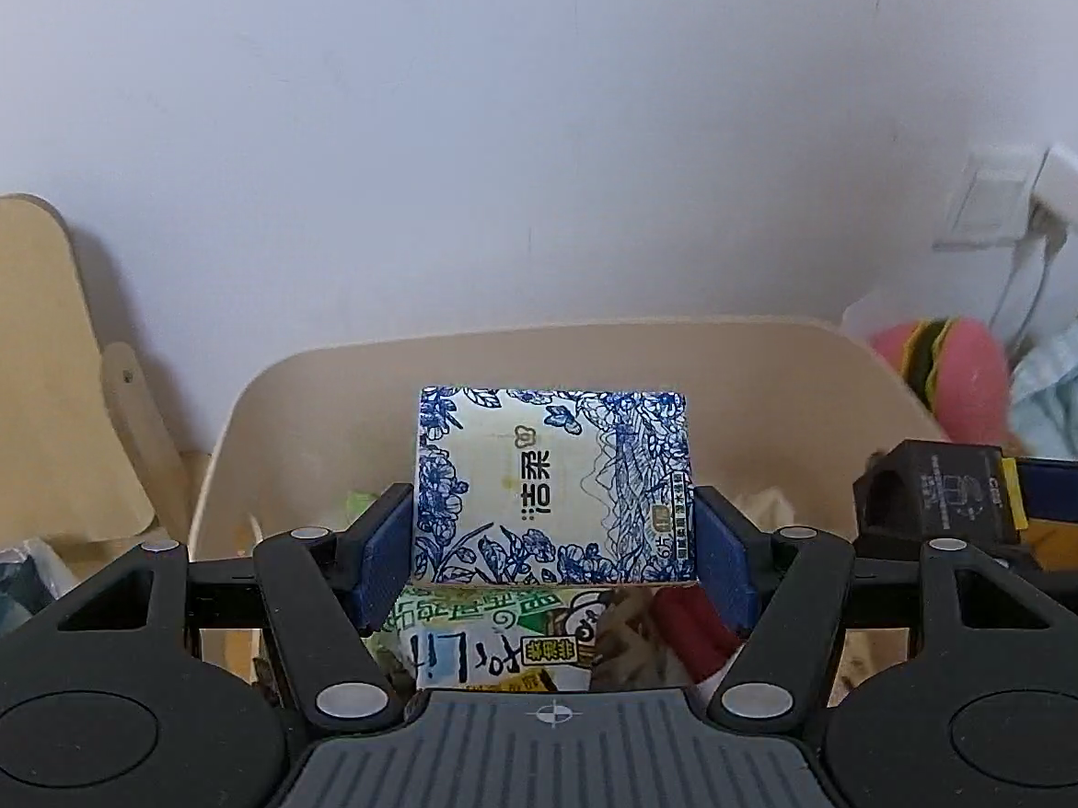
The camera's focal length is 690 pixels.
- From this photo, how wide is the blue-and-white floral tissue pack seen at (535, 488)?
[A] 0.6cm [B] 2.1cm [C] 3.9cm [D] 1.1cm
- [C] 3.9cm
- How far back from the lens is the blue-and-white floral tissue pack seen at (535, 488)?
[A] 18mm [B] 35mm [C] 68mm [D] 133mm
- [D] 133mm
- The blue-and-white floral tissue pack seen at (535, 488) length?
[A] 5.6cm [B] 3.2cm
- [A] 5.6cm
